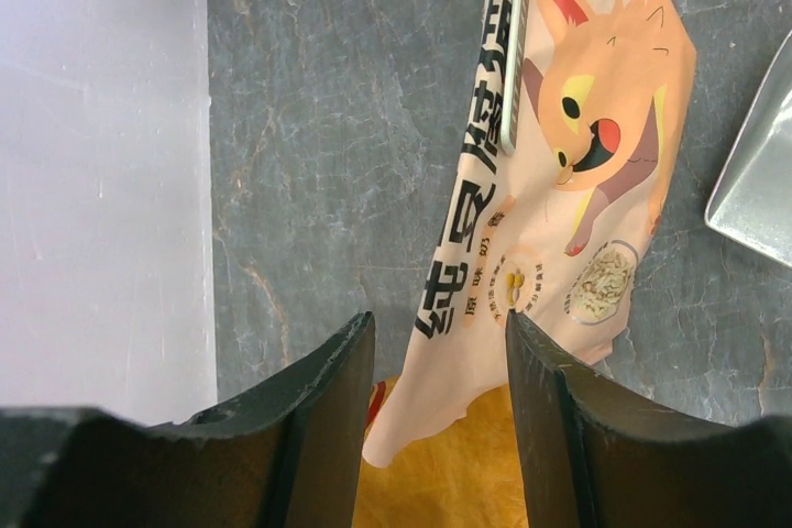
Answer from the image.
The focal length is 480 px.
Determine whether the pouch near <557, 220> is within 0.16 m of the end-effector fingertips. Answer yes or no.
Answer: yes
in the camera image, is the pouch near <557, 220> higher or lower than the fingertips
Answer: higher
